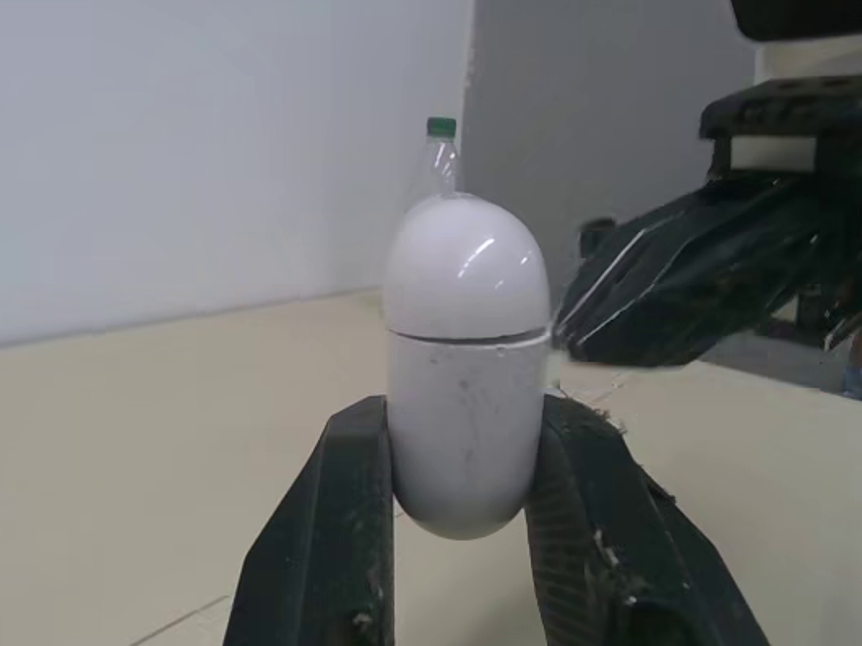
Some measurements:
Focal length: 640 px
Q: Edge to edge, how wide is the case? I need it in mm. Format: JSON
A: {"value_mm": 20}
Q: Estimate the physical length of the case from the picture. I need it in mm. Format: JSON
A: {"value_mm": 45}
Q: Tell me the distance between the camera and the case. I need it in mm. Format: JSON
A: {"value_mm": 76}
